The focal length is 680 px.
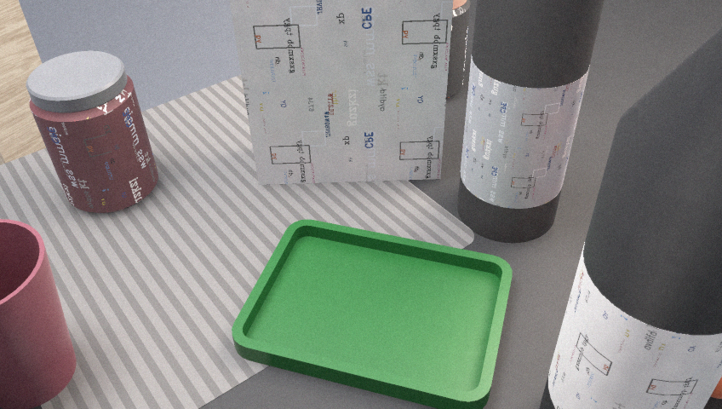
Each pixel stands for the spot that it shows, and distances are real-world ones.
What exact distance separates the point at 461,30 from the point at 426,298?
0.311 metres

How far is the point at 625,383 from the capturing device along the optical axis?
357 mm

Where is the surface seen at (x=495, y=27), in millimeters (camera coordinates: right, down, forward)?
(93, -123, 471)

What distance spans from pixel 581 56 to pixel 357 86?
18.9cm

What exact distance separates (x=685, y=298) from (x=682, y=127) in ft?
0.266

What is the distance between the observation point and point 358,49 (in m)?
0.558

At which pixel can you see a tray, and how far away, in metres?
[379, 313], 0.526 metres

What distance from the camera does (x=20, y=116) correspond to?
1470 mm

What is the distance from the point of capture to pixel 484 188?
22.05 inches

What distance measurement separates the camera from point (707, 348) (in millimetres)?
327

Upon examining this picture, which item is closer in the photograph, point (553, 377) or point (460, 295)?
point (553, 377)

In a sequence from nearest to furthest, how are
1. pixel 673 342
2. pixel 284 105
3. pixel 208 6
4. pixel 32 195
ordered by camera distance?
1. pixel 673 342
2. pixel 284 105
3. pixel 32 195
4. pixel 208 6

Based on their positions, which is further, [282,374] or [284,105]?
[284,105]

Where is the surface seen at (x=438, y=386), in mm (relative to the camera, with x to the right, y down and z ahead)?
(52, 124, 461)

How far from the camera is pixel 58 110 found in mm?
549

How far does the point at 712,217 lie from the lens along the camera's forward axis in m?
0.274

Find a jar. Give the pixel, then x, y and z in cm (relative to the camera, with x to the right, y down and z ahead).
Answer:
(93, 130), at (-22.2, -6.1, 56.2)

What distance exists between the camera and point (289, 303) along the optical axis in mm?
536

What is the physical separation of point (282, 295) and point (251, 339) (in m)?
0.057
